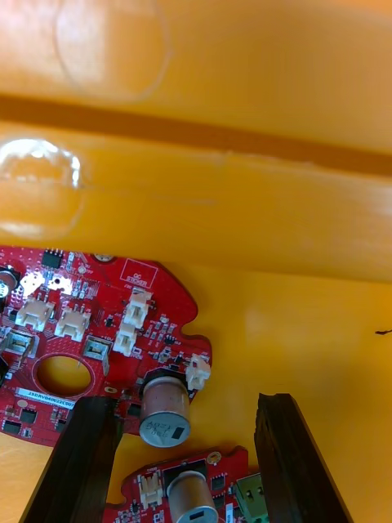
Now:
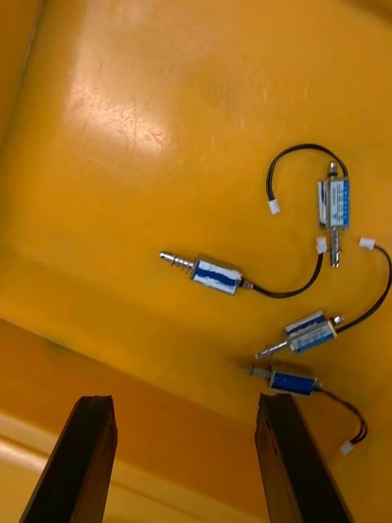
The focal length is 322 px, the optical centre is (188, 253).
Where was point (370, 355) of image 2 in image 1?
out of view
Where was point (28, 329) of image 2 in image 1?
out of view
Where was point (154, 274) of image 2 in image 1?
out of view
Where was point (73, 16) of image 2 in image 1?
out of view
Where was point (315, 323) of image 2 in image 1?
out of view
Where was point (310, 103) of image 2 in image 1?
out of view
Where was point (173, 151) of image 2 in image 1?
out of view
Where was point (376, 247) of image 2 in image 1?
out of view
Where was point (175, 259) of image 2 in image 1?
out of view
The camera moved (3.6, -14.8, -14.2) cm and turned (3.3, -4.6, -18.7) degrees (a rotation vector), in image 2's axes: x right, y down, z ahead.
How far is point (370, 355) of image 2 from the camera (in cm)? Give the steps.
Match in image 1: out of view, so can't triangulate
Depth by eye ≈ 22.0 cm
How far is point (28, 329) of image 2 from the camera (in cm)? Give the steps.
Match in image 1: out of view, so can't triangulate
Depth by eye ≈ 23.1 cm
